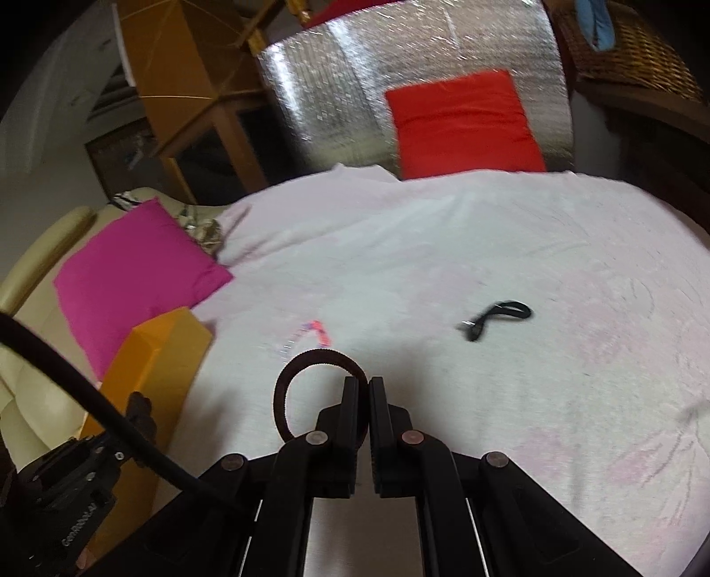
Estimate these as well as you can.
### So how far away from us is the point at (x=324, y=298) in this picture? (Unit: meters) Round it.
0.33 meters

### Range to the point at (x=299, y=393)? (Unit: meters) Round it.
0.24 meters

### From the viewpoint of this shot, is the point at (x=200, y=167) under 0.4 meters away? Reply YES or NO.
NO

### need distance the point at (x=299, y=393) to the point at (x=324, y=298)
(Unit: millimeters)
129 millimeters

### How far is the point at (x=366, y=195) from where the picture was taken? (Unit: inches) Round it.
20 inches

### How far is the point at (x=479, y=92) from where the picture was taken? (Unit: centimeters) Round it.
53 centimeters

